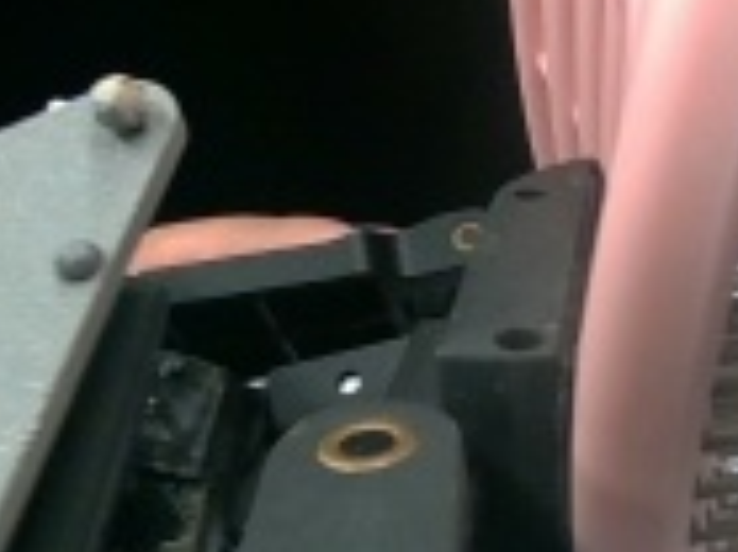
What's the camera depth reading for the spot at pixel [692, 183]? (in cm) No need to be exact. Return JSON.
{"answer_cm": 6}

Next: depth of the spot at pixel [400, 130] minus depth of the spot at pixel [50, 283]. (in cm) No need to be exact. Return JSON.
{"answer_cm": 104}

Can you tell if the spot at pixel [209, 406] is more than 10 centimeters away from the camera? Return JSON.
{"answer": true}

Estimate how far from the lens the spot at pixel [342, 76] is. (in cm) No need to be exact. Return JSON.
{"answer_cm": 115}

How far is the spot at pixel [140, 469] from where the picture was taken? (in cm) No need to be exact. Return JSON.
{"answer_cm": 17}

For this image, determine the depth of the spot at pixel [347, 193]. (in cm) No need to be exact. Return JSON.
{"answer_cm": 120}

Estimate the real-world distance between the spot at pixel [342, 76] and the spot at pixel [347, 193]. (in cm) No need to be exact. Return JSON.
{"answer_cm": 12}

